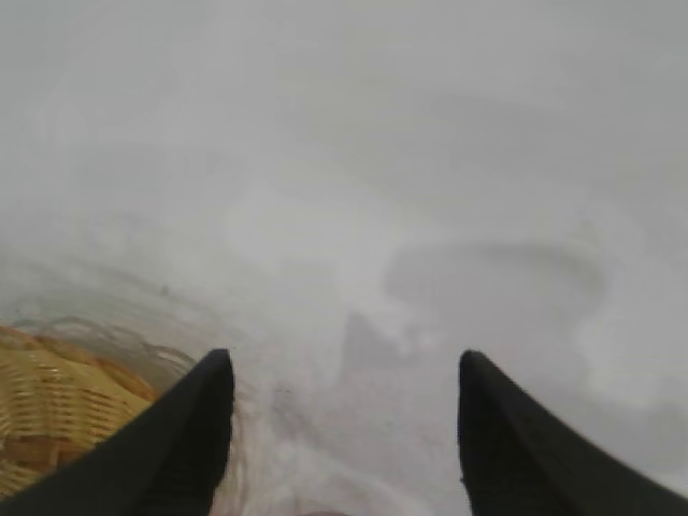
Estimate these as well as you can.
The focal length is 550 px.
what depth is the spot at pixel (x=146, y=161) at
11in.
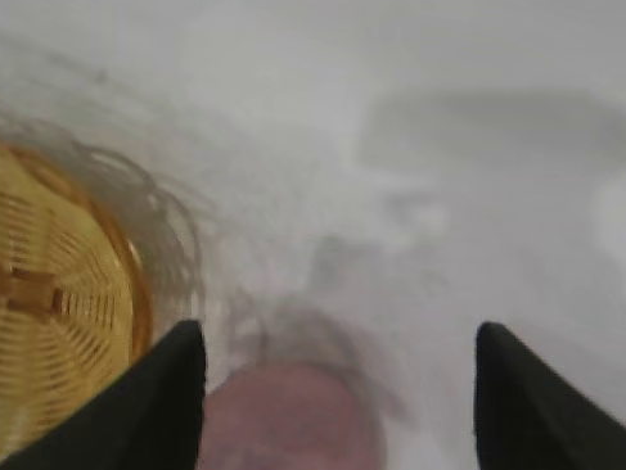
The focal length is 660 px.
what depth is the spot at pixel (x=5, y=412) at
9in.
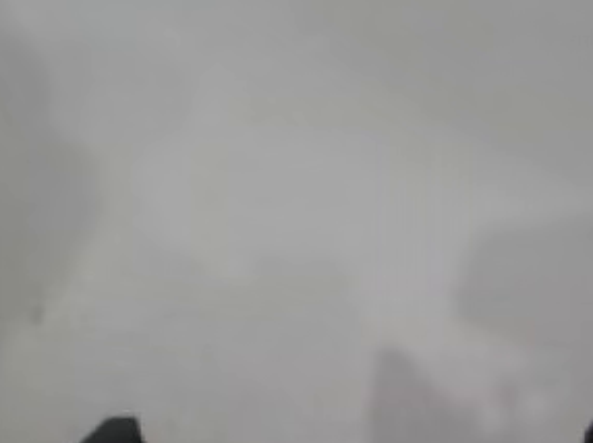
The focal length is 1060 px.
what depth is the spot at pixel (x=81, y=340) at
10in.
